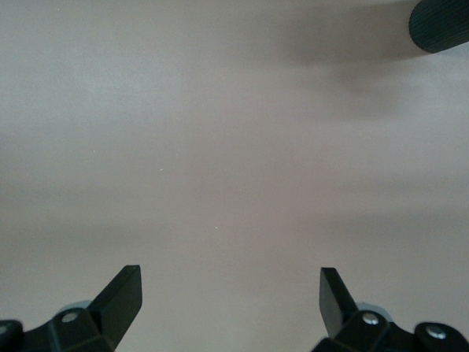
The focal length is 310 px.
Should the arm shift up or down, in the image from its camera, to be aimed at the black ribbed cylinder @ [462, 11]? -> up
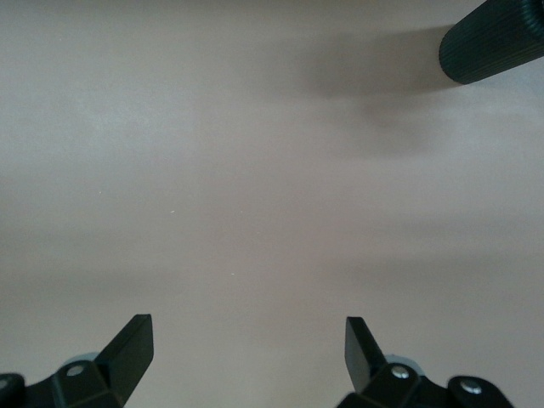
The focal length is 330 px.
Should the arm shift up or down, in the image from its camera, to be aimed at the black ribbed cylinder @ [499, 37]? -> up
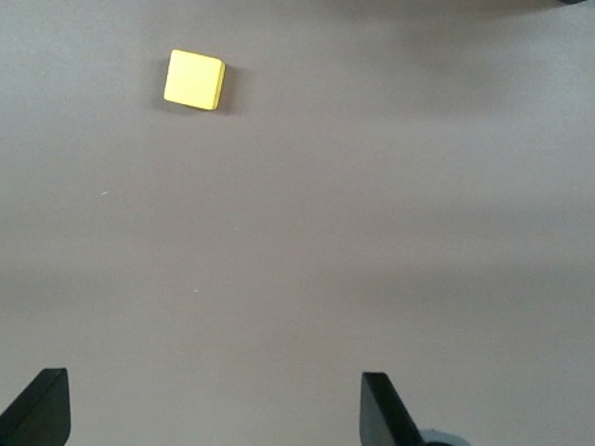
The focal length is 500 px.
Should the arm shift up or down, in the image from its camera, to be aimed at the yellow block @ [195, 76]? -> up
